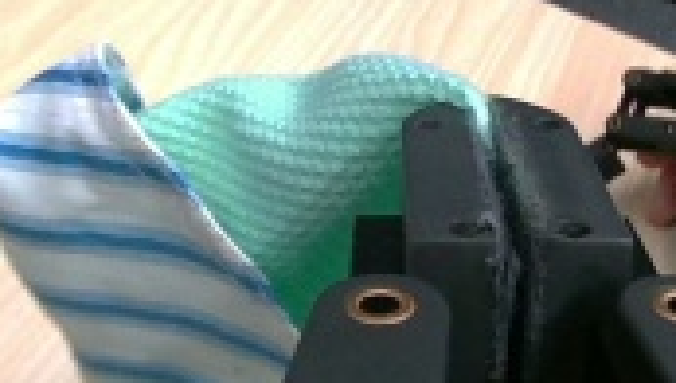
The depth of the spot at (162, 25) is 42.4 cm.
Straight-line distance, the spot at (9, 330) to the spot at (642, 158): 26.4 cm.
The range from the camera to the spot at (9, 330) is 31.0 cm.
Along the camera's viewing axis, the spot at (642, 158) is 36.9 cm out.
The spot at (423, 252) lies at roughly 7.8 cm from the camera.
